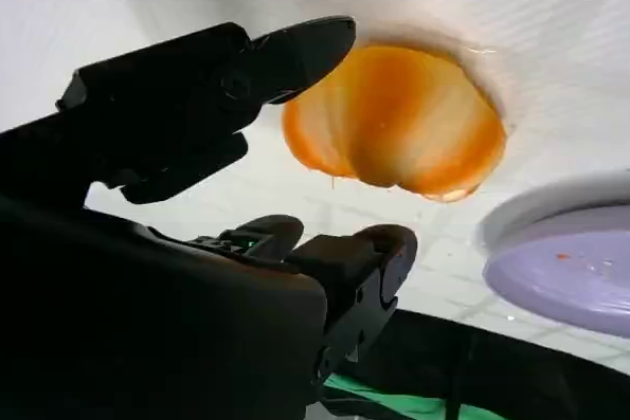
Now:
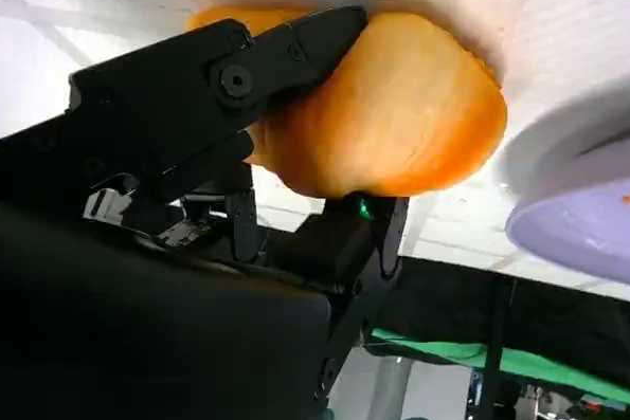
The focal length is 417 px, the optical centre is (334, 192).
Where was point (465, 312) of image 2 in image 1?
[427, 367]
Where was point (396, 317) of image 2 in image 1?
[365, 370]
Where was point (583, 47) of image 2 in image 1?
[534, 169]
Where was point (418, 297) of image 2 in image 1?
[386, 352]
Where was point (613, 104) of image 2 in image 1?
[549, 198]
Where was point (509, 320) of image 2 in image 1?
[466, 376]
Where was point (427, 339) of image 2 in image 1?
[392, 391]
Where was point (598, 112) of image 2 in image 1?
[541, 202]
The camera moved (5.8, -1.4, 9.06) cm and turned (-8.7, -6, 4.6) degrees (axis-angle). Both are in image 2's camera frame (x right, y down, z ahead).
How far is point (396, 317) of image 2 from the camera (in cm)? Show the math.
In image 1: (365, 370)
Lens distortion: small
Without the rotation = (365, 370) rotated by (8.7, 6, -4.6) degrees = (418, 297)
Disparity in x = 418 − 396 = 22 px
Pixels from centre = 418 − 334 = 84 px
Depth = (focal length × move right − pixels from centre × move ahead) ÷ disparity = (417 × 5.8 − 84 × 9.06) ÷ 22 = (2418.6 − 761.04) ÷ 22 = 1657.56 ÷ 22 = 75.3 cm
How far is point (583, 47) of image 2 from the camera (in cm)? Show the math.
In image 1: (534, 169)
Lens distortion: small
Without the rotation = (534, 169) rotated by (8.7, 6, -4.6) degrees = (591, 82)
Disparity in y = 82 − 47 = 35 px
Pixels from centre = 82 − 192 = -110 px
Depth = (focal length × move down − pixels from centre × move ahead) ÷ disparity = (417 × (-1.4) − (-110) × 9.06) ÷ 35 = (-583.8 − (-996.6)) ÷ 35 = 412.8 ÷ 35 = 11.8 cm
